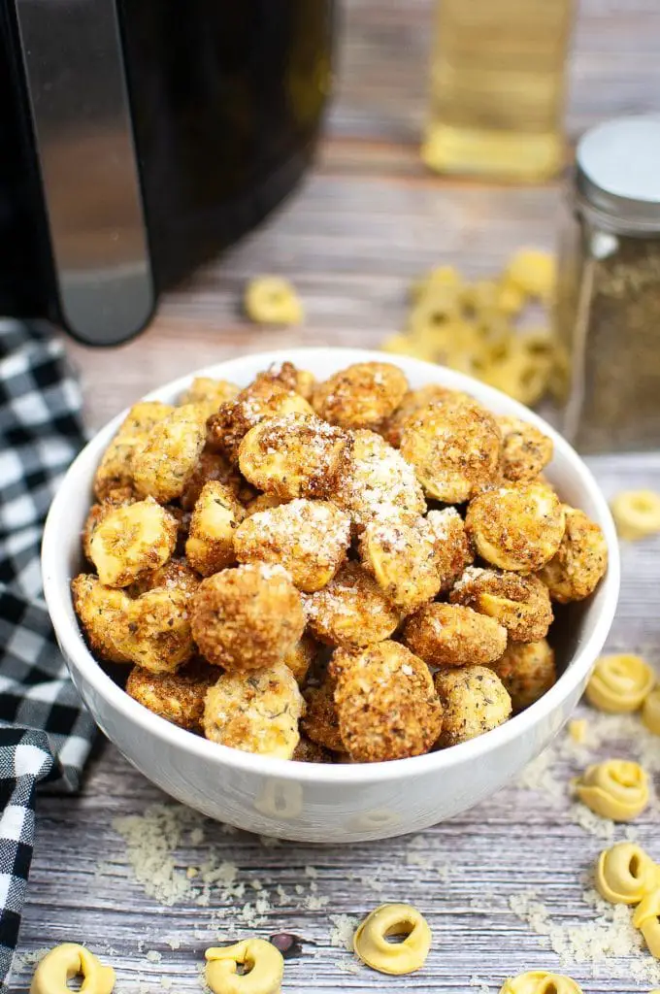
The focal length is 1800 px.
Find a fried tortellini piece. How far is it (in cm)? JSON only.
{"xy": [297, 541], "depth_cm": 46.7}
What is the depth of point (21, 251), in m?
0.633
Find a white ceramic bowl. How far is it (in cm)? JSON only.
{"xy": [300, 782], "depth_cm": 45.3}
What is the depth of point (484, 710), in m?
0.471
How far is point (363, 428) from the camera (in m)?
0.522
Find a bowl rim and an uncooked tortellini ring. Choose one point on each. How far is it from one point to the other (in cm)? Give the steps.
Bowl rim: at (288, 768), depth ≈ 45.2 cm
Uncooked tortellini ring: at (388, 929), depth ≈ 50.4 cm
Offset in the image plane ≈ 6.0 cm
Depth offset = 50.4 - 45.2 = 5.2 cm
Straight-line distance = √(offset in the image plane² + depth offset²) = √(6.0² + 5.2²) = 7.9 cm
